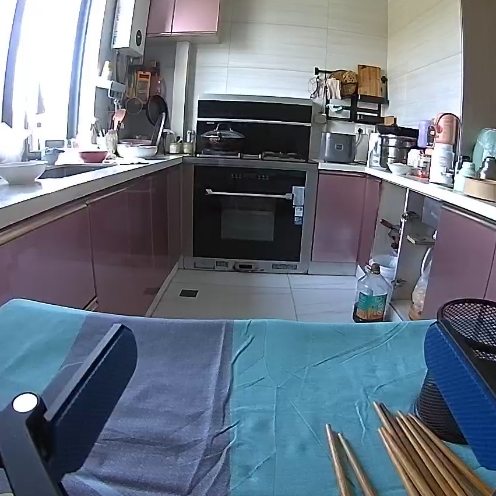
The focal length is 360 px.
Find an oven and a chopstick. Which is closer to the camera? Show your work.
Oven: pixel (248, 214), depth: about 243.5 cm
Chopstick: pixel (368, 491), depth: about 18.2 cm
Depths: 18.2 < 243.5
Closer to the camera: chopstick
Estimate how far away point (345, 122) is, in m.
2.82
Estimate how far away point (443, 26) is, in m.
1.76
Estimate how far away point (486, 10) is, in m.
1.52
